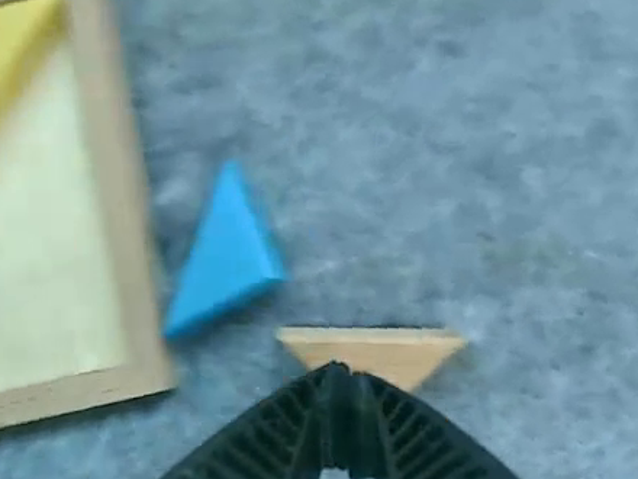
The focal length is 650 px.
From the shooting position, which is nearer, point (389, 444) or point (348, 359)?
point (389, 444)

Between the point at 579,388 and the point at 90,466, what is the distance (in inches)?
5.15

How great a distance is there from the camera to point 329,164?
17.5 cm

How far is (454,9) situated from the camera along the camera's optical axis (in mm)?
172

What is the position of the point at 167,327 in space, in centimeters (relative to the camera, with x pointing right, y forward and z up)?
(-3.8, 17.2, -2.3)

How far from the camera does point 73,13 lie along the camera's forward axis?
182mm

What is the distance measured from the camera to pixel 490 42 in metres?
0.169

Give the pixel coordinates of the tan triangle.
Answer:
(373, 349)

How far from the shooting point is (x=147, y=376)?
17.2cm

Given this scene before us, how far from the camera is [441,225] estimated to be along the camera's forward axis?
0.168 meters

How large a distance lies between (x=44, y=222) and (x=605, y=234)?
14.8cm

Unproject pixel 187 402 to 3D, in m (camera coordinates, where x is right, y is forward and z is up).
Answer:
(-0.035, 0.178, -0.043)

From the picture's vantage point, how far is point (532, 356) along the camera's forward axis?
163 millimetres

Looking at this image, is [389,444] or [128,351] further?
[128,351]

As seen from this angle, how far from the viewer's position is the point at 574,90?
6.48 inches

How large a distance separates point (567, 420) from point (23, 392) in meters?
0.142

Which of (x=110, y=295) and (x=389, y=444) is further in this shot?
(x=110, y=295)

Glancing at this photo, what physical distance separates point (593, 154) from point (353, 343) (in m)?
0.078
